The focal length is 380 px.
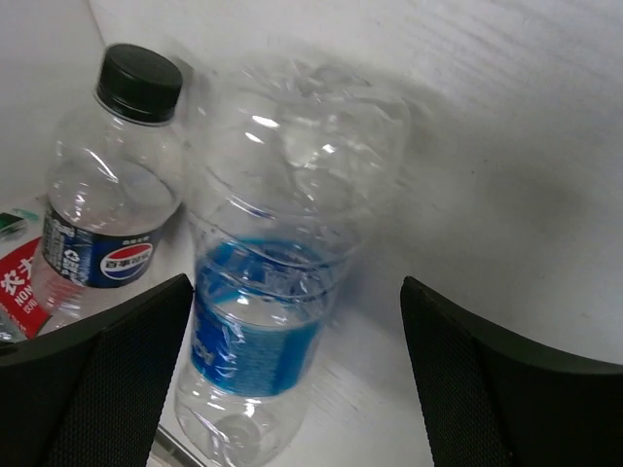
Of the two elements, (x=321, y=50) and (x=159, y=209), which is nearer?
(x=321, y=50)

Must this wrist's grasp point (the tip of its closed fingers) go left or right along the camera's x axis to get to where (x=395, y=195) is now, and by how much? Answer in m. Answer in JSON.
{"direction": "right", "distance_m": 0.040}

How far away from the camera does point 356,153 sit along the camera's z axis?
15.5cm

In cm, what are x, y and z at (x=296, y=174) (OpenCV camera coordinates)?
(-0.7, -2.9, 17.2)

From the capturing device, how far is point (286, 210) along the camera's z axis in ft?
0.577

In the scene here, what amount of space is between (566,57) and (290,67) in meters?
0.095

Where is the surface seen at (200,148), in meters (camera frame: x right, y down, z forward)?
(-0.057, -0.046, 0.194)

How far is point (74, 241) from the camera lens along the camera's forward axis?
0.177 m

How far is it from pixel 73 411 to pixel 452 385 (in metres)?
0.085

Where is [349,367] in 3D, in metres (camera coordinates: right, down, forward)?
(0.021, 0.069, 0.206)

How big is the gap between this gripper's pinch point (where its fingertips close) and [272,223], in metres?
0.039

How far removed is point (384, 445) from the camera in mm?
219

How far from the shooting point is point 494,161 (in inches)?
5.17

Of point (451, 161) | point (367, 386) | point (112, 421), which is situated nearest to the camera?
point (112, 421)

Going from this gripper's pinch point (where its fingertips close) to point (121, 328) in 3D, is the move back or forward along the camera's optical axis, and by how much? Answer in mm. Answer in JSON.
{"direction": "back", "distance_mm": 55}

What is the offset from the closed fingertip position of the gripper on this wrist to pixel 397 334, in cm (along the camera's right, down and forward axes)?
(4.7, 2.9, 3.2)

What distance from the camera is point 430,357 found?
110 mm

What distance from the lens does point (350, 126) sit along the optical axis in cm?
15.1

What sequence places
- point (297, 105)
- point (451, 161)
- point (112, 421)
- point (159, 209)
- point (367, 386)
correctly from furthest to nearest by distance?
point (367, 386)
point (159, 209)
point (297, 105)
point (451, 161)
point (112, 421)

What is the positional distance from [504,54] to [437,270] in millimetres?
82

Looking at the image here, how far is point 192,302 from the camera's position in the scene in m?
0.148

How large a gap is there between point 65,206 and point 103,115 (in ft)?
0.150

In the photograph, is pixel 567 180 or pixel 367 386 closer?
pixel 567 180

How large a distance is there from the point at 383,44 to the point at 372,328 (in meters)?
0.125

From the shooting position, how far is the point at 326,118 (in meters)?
0.155

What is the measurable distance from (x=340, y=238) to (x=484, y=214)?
6.1 centimetres
